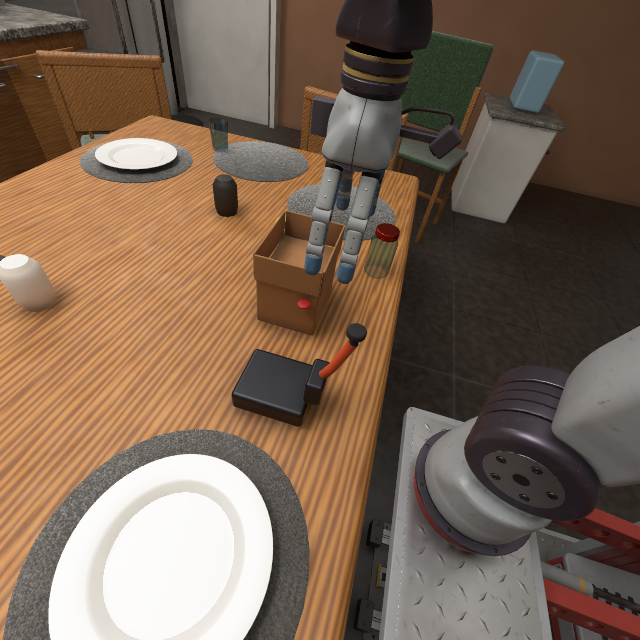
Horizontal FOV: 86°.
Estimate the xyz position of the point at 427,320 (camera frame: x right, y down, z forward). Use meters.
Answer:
(0.606, 0.003, 1.945)

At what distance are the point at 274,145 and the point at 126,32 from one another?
2345 mm

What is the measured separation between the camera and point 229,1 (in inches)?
121.93

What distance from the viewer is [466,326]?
194.9cm

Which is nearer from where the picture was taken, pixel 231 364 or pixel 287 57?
pixel 231 364

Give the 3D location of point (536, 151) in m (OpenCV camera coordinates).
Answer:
(1.524, -1.186, 2.427)

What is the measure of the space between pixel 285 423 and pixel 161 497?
0.695 ft

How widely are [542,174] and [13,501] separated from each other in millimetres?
4339

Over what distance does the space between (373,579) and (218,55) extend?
169.76 inches

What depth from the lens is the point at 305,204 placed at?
1123mm

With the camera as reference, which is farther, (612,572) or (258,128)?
(258,128)

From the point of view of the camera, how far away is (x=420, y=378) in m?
1.661

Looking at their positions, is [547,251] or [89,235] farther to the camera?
[547,251]

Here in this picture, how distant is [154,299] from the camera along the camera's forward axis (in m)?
0.765

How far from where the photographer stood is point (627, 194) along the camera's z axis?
3.378 meters

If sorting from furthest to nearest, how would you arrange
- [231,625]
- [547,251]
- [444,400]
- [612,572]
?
[547,251], [444,400], [612,572], [231,625]

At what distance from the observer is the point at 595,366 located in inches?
12.38

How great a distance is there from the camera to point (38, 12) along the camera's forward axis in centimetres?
222.6

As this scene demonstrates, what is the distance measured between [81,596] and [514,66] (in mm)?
4072

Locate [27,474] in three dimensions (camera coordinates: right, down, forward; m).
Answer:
(-0.425, 0.224, 0.501)

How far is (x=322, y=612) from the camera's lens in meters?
0.434

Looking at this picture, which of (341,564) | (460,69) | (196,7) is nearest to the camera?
(341,564)

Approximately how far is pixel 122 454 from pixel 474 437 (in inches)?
19.80
